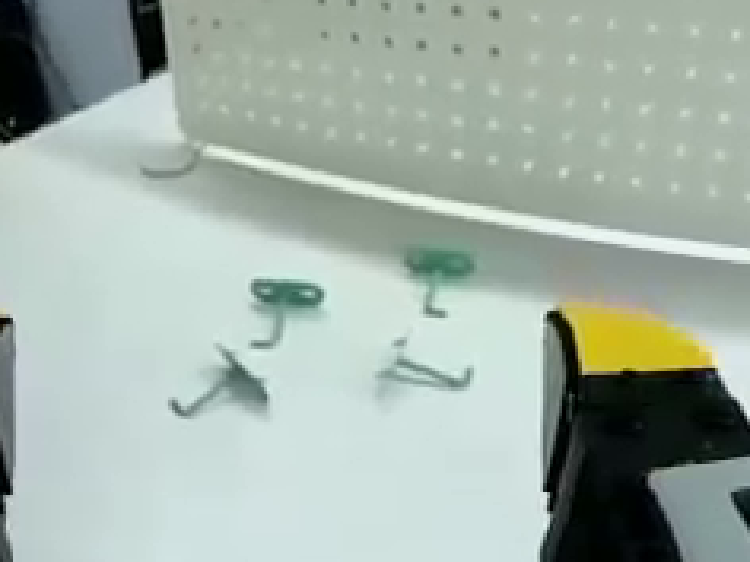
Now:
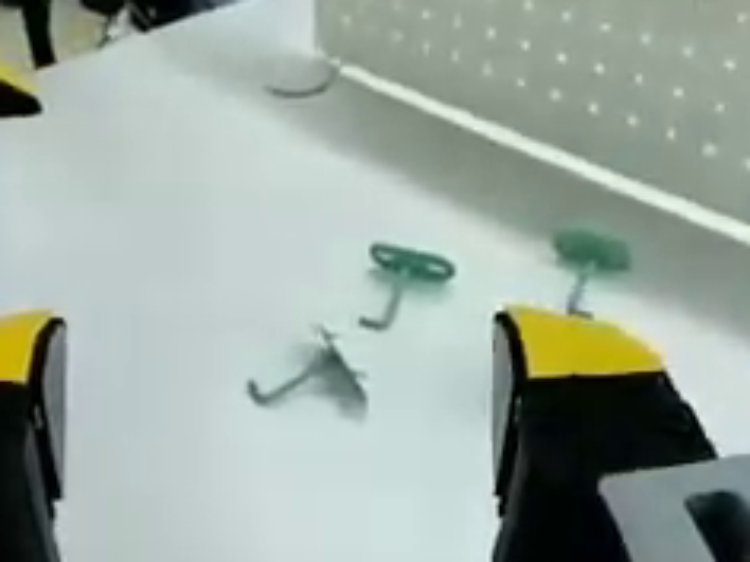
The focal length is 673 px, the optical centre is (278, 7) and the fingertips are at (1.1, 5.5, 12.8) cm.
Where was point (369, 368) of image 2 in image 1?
[270, 376]
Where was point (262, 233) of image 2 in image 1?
[155, 287]
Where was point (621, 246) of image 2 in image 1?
[465, 255]
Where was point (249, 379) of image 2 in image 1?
[170, 397]
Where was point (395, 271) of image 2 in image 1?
[274, 301]
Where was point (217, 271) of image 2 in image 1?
[123, 321]
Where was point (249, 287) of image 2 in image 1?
[153, 330]
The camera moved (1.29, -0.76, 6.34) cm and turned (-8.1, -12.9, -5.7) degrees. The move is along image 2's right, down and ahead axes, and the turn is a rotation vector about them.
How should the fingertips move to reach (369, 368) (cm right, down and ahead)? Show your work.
In image 1: (270, 376)
Lens distortion: too large to triangulate
Depth ≈ 26.5 cm
Right of the camera ≈ 4.1 cm
Down from the camera ≈ 16.0 cm
From the fingertips = (right, down, depth) - fingertips = (4.1, 16.0, 26.5) - (1.1, 5.5, 12.8) = (3.0, 10.5, 13.7) cm
Between the fingers? no
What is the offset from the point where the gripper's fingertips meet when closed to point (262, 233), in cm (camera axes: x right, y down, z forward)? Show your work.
In image 1: (155, 287)
Lens distortion: too large to triangulate
Depth ≈ 36.1 cm
Right of the camera ≈ -0.9 cm
Down from the camera ≈ 12.7 cm
From the fingertips = (right, down, depth) - fingertips = (-0.9, 12.7, 36.1) - (1.1, 5.5, 12.8) = (-2.0, 7.2, 23.3) cm
Between the fingers? no
